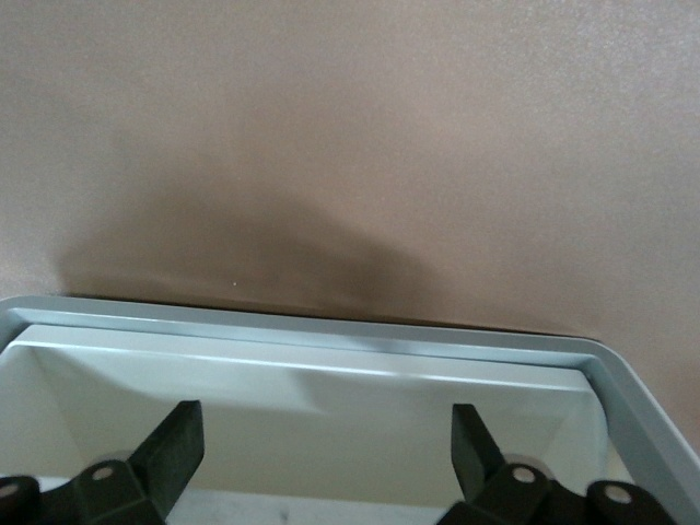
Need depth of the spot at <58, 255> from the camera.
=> 19.1 cm.
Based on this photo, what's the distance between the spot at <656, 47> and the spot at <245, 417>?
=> 21.7 cm.
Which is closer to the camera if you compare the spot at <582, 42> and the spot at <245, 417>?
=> The spot at <582, 42>.
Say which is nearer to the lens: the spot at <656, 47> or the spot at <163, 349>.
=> The spot at <656, 47>.
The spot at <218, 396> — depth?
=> 19.4 cm.
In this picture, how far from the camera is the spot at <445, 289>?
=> 18.9 cm.
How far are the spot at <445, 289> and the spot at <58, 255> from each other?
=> 17.6 cm.
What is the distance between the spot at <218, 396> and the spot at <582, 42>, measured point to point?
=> 19.9 cm.
